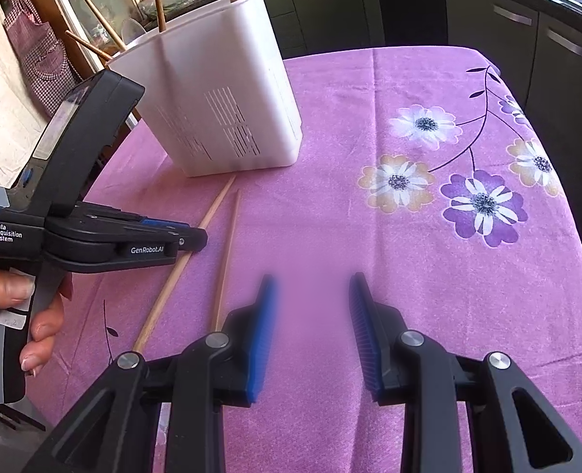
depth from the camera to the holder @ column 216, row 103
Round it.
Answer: Roughly 0.22 meters
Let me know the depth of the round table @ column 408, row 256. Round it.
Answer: Roughly 0.19 meters
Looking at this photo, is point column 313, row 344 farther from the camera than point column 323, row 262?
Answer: No
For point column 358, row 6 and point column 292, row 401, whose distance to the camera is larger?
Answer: Point column 358, row 6
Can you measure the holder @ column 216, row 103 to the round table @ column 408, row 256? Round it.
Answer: Roughly 0.19 meters
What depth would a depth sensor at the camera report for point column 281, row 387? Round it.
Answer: Roughly 0.17 meters
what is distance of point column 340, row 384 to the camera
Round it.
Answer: Roughly 0.16 meters
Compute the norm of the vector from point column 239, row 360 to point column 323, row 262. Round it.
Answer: Roughly 0.14 meters
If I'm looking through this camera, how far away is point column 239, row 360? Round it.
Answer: Roughly 0.08 meters
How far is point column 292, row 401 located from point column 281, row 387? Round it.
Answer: Roughly 0.01 meters
